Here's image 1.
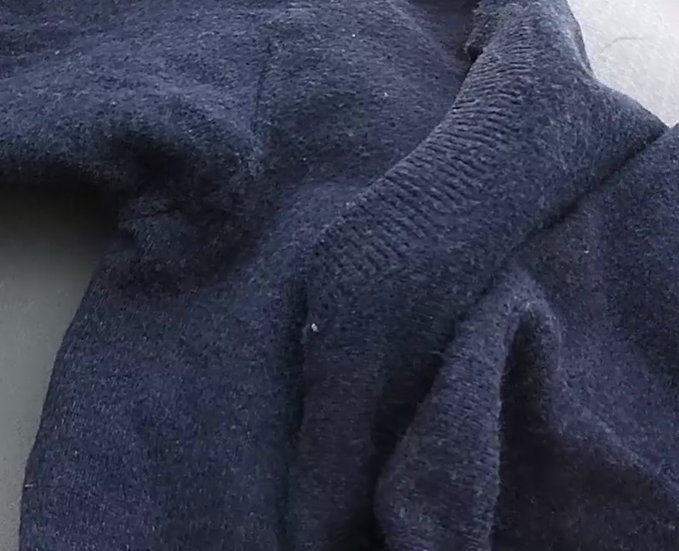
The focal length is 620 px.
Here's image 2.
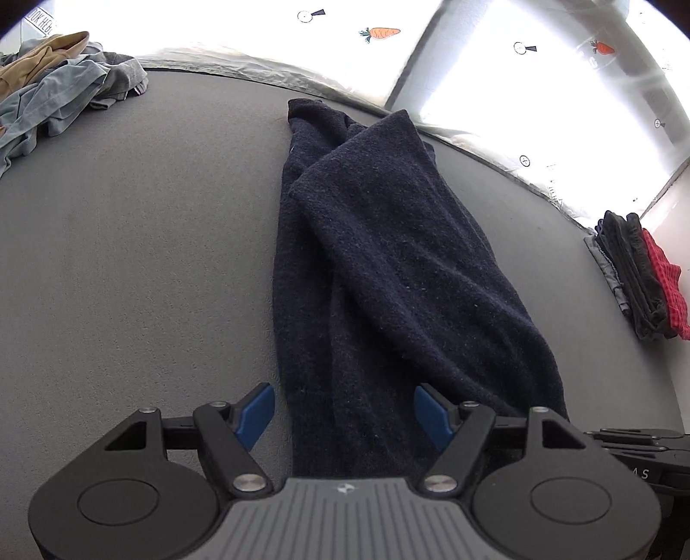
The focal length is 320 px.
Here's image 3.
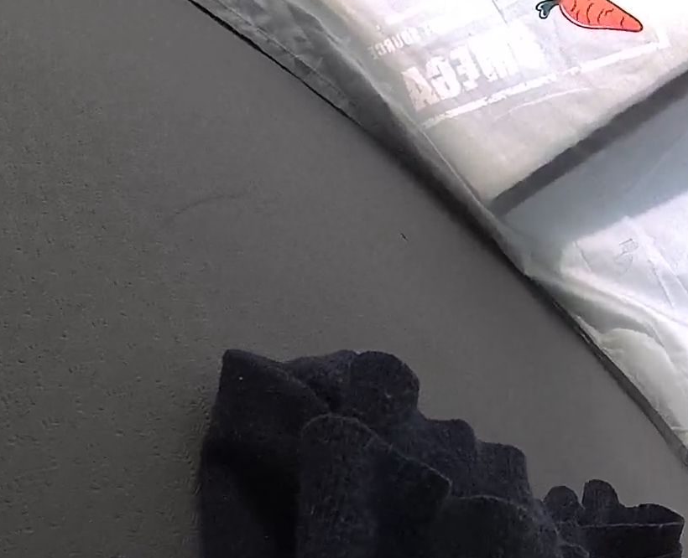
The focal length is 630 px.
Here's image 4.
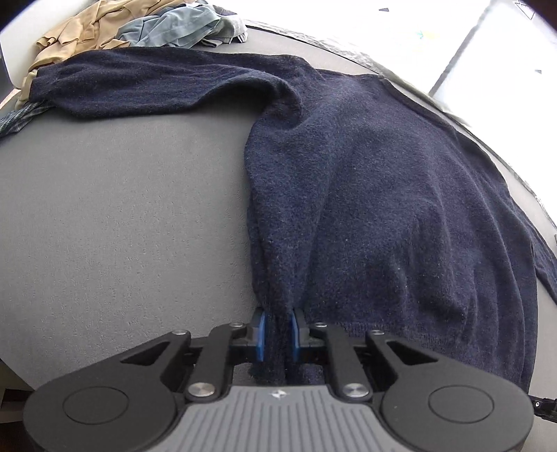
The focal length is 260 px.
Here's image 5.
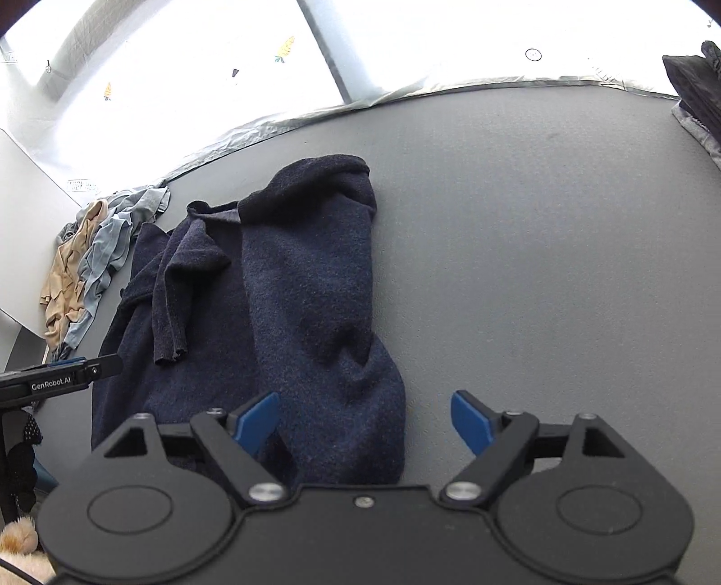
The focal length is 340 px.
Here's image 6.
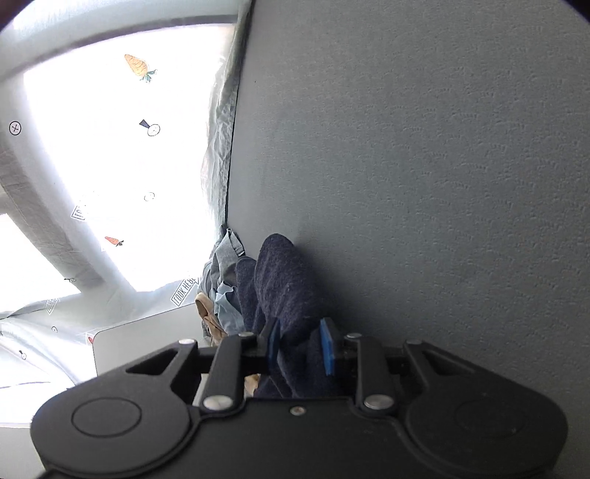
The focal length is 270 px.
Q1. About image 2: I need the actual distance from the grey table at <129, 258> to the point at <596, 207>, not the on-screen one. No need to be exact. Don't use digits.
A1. One hundred six centimetres.

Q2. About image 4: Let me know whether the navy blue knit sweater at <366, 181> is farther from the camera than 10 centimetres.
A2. Yes.

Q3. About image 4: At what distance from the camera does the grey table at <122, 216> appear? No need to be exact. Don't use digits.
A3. Twenty centimetres.

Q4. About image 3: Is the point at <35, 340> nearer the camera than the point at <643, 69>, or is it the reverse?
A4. The point at <35, 340>.

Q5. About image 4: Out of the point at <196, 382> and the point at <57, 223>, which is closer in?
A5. The point at <196, 382>.

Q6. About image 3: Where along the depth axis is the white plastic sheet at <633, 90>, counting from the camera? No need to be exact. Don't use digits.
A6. Thirty-eight centimetres.

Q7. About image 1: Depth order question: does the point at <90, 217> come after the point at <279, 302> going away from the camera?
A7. Yes.

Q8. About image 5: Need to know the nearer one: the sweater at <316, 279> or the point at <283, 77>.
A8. The sweater at <316, 279>.

